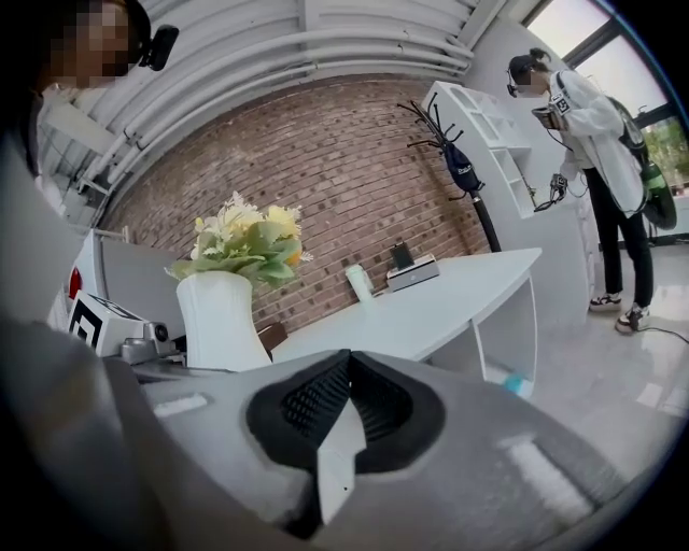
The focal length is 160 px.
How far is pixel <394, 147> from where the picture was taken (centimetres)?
96.3 centimetres
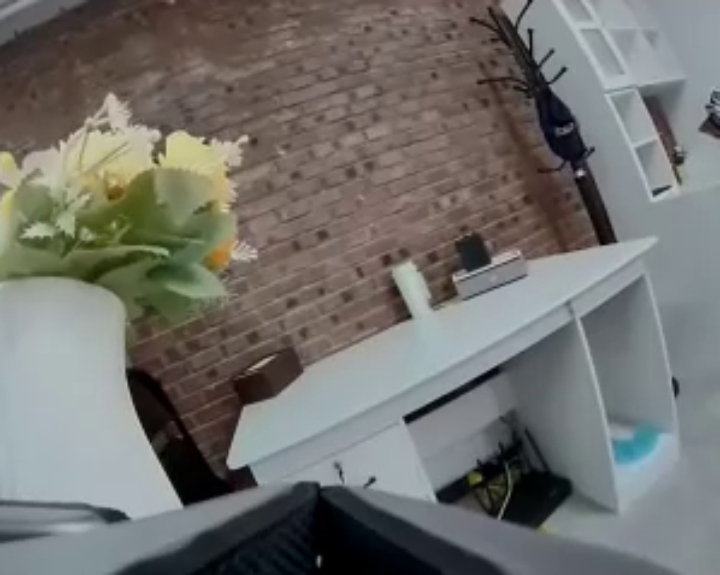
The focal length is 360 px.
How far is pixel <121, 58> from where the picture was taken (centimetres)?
114.3 centimetres
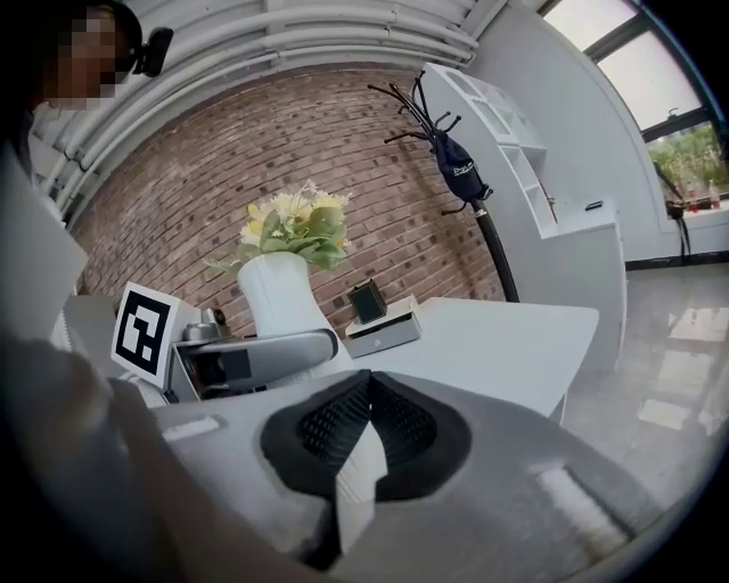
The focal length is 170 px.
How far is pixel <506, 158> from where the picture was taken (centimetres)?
57.6 centimetres
